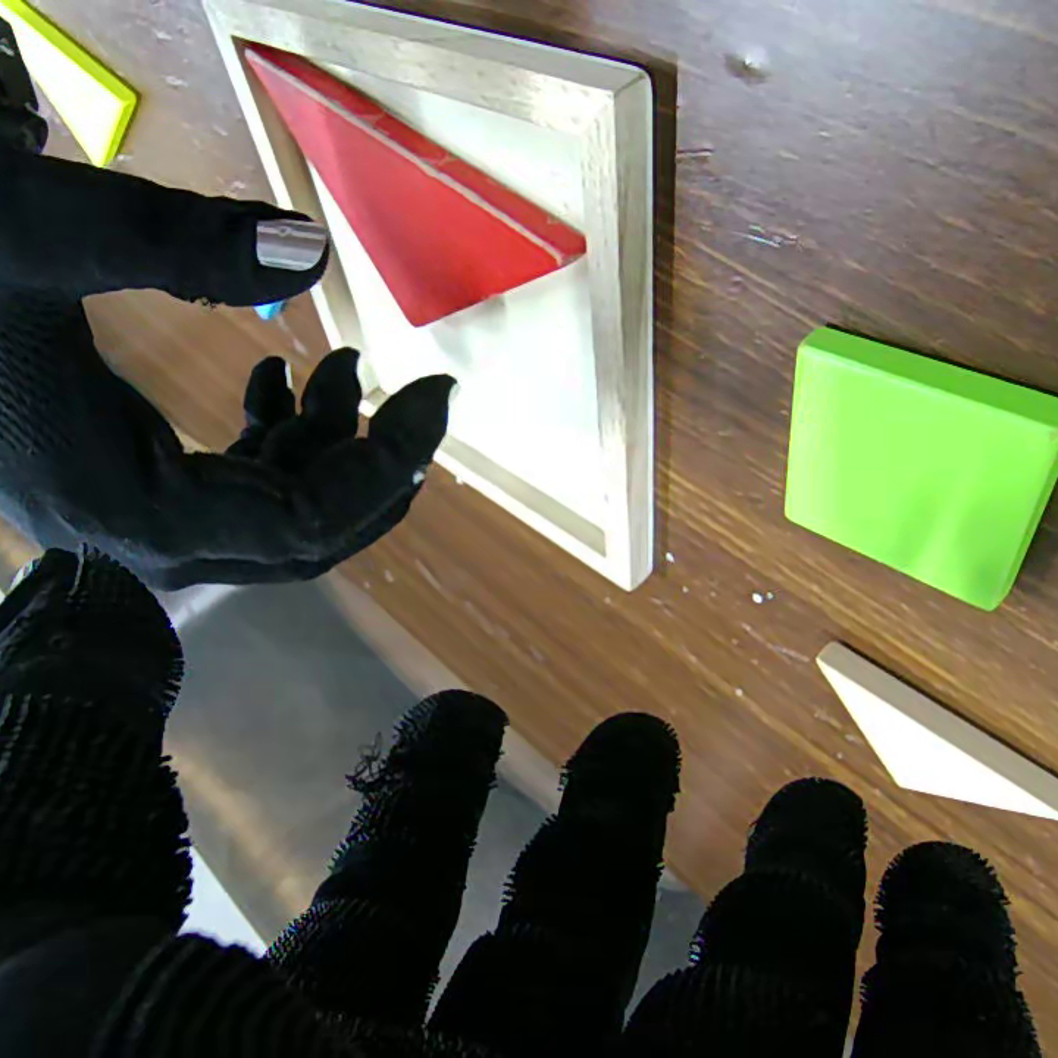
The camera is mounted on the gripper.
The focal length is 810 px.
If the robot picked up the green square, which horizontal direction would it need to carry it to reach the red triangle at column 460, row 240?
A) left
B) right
A
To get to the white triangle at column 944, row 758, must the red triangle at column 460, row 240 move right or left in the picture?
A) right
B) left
A
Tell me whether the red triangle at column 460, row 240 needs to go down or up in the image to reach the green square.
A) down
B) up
A
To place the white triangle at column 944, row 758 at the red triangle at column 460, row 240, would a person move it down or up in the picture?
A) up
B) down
A
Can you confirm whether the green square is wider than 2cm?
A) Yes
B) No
A
